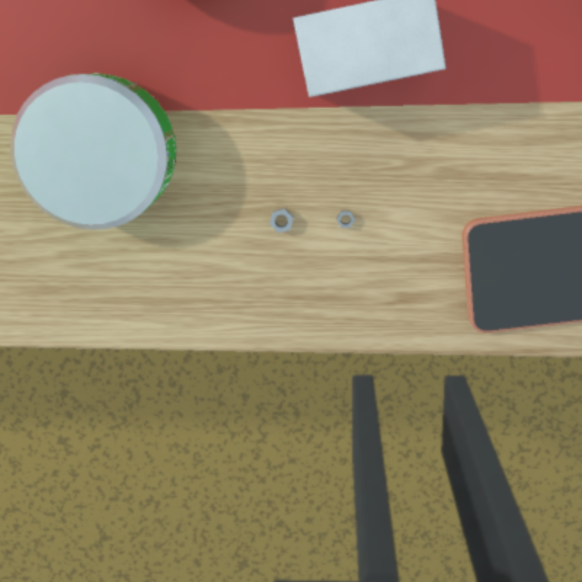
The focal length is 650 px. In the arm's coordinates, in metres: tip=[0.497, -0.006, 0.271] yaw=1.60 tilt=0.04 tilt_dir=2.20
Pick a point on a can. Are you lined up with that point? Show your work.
Can: at (92, 150)
Where the gripper would land: (344, 187)
Error right in the image ≈ -0.138 m
Error up in the image ≈ 0.028 m
Image right, in the arm's axes = (cos(yaw), sin(yaw)) = (cos(1.60), sin(1.60)) = (-0.029, 1.000)
Image up, in the arm's axes = (-sin(yaw), cos(yaw)) = (-1.000, -0.029)
Move = error right × image right + error up × image up = -0.138 × (-0.029, 1.000) + 0.028 × (-1.000, -0.029) = (-0.024, -0.139) m
New position = tip + move = (0.497, -0.006) + (-0.024, -0.139) = (0.473, -0.145) m
Length of the move = √((-0.024)² + (-0.139)²) = 0.141 m
Lined up (within 0.02 m)? 0.141 ≥ 0.02, so no
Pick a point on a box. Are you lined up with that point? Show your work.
Box: at (370, 42)
Where the gripper would land: (344, 187)
Error right in the image ≈ 0.009 m
Error up in the image ≈ 0.083 m
Image right, in the arm's axes = (cos(yaw), sin(yaw)) = (cos(1.60), sin(1.60)) = (-0.029, 1.000)
Image up, in the arm's axes = (-sin(yaw), cos(yaw)) = (-1.000, -0.029)
Move = error right × image right + error up × image up = 0.009 × (-0.029, 1.000) + 0.083 × (-1.000, -0.029) = (-0.083, 0.007) m
New position = tip + move = (0.497, -0.006) + (-0.083, 0.007) = (0.414, 0.001) m
Length of the move = √((-0.083)² + 0.007²) = 0.083 m
Lined up (within 0.02 m)? 0.083 ≥ 0.02, so no
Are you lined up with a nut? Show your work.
Nut: at (344, 213)
Where the gripper would land: (344, 187)
Error right in the image ≈ -0.001 m
Error up in the image ≈ -0.015 m
Image right, in the arm's axes = (cos(yaw), sin(yaw)) = (cos(1.60), sin(1.60)) = (-0.029, 1.000)
Image up, in the arm's axes = (-sin(yaw), cos(yaw)) = (-1.000, -0.029)
Move = error right × image right + error up × image up = -0.001 × (-0.029, 1.000) + (-0.015) × (-1.000, -0.029) = (0.015, -0.001) m
New position = tip + move = (0.497, -0.006) + (0.015, -0.001) = (0.512, -0.007) m
Length of the move = √(0.015² + (-0.001)²) = 0.015 m
Lined up (within 0.02 m)? 0.015 < 0.02, so yes
